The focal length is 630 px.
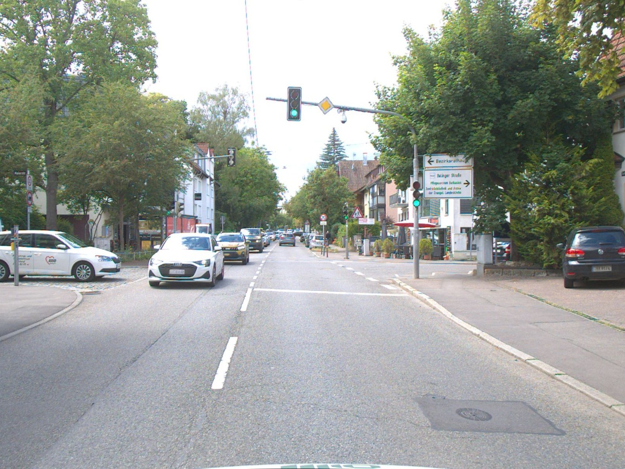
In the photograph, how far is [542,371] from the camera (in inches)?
302

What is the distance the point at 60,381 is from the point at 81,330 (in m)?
3.51

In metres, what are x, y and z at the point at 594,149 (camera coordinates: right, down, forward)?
(9.57, -2.75, 21.63)

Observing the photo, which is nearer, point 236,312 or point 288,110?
point 236,312

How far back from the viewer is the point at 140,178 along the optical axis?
2795 centimetres

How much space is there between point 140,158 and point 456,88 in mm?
14158

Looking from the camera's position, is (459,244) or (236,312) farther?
(459,244)

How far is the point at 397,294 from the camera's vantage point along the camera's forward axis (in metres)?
16.9

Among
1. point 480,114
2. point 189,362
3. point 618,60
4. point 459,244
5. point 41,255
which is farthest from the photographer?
point 459,244

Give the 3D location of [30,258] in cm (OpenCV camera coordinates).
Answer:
(-831, 66, 1838)

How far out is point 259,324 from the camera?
34.7 ft

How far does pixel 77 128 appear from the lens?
29.2 m

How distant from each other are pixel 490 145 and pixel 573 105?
2.75 meters

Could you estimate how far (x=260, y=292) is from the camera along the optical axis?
52.4 feet

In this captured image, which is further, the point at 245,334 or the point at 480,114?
the point at 480,114

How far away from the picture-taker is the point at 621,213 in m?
20.4

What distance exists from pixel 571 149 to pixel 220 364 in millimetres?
17067

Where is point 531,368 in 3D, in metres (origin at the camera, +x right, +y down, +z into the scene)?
(2.68, 1.56, 7.78)

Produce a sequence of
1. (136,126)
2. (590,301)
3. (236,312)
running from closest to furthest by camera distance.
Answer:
(236,312) → (590,301) → (136,126)

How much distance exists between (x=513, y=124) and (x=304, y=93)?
6743 millimetres

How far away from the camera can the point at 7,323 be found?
10.5m

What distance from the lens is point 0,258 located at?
18295mm

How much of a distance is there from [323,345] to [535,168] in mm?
13031
